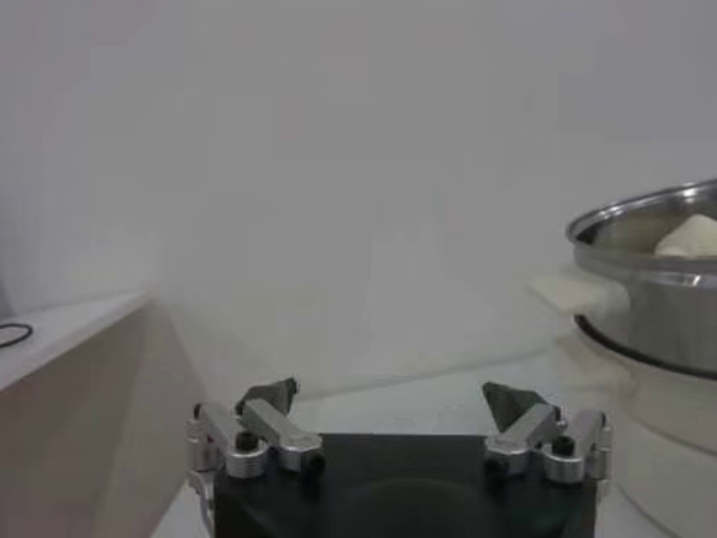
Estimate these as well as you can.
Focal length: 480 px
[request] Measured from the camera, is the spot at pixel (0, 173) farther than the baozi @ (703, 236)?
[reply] yep
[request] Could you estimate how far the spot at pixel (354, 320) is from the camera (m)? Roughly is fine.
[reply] 0.67
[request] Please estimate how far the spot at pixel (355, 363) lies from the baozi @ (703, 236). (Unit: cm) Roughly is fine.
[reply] 44
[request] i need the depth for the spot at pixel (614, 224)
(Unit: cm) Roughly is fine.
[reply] 44
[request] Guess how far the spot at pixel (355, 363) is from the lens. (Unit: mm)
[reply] 684
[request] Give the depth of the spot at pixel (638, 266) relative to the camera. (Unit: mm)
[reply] 294
